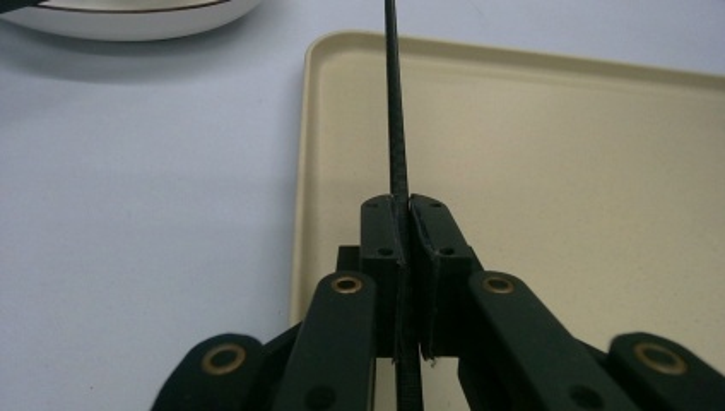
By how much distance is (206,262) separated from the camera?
0.13 meters

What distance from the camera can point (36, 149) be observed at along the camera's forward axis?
0.486 ft

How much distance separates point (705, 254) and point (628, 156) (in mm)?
63

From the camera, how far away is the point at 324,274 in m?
0.13

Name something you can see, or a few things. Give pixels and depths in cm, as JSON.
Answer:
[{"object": "chopstick", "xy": [395, 119], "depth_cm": 13.1}]

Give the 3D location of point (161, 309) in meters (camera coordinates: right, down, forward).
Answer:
(-0.063, 0.032, 0.116)

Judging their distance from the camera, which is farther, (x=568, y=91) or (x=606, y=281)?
(x=568, y=91)

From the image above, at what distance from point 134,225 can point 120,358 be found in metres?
0.05

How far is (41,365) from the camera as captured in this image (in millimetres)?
101

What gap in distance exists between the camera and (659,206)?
182mm

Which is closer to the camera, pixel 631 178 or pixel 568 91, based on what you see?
pixel 631 178

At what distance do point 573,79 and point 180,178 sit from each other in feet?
0.82

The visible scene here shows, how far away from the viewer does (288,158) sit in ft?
0.55

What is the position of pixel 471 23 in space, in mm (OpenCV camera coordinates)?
(85, -144, 292)

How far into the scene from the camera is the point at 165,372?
10.5cm

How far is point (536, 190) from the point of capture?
175 millimetres

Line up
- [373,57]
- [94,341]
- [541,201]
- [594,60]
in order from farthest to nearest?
[594,60] > [373,57] > [541,201] > [94,341]

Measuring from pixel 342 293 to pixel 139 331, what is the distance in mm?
80
